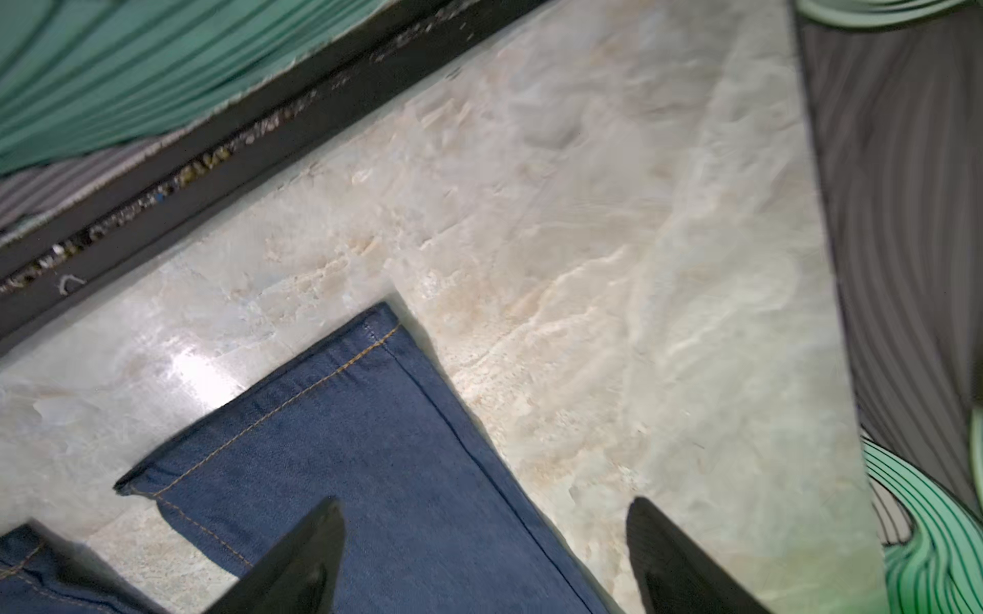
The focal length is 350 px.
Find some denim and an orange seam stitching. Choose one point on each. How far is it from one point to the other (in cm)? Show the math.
Denim: pixel (353, 427), depth ≈ 20.0 cm
Orange seam stitching: pixel (380, 342), depth ≈ 18.4 cm
Offset across the image ≈ 5.2 cm
Depth offset = 20.0 − 18.4 = 1.6 cm
Straight-line distance = √(offset across the image² + depth offset²) = √(5.2² + 1.6²) = 5.4 cm
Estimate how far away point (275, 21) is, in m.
0.155
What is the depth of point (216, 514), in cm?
19.3
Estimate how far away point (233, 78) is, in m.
0.174
